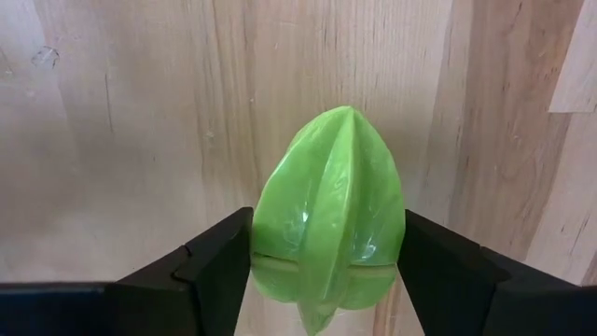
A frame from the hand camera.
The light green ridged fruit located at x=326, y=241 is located 2.8 centimetres from the end effector's fingertips.
